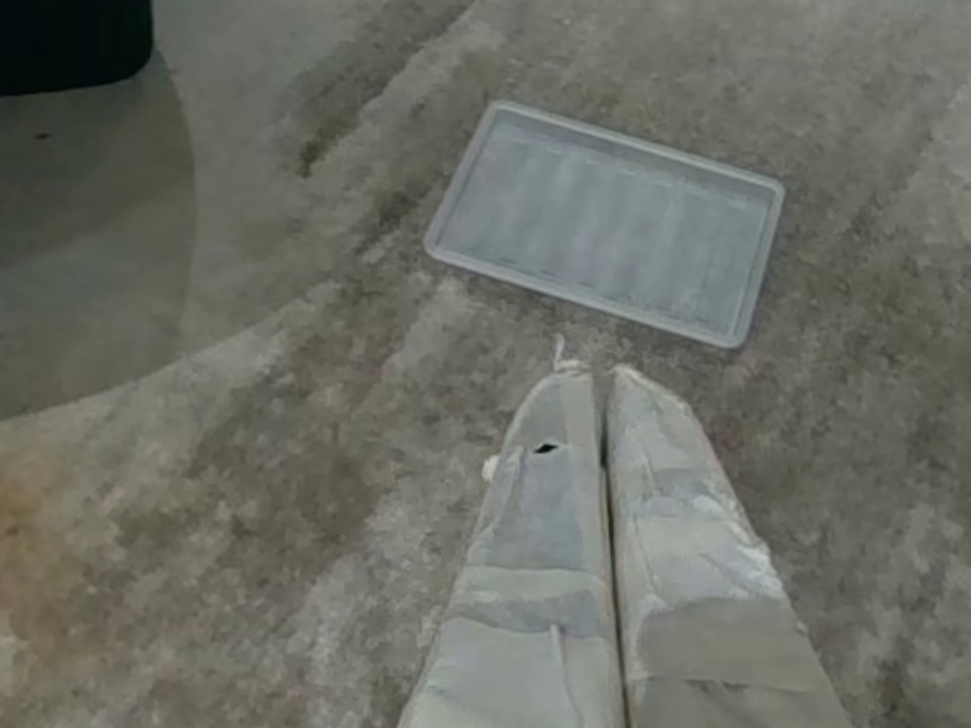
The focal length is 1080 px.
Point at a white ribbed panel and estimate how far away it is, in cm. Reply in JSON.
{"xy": [604, 222], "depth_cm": 90.2}
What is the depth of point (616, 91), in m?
0.978
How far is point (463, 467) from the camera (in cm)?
78.7
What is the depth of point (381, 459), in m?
0.790
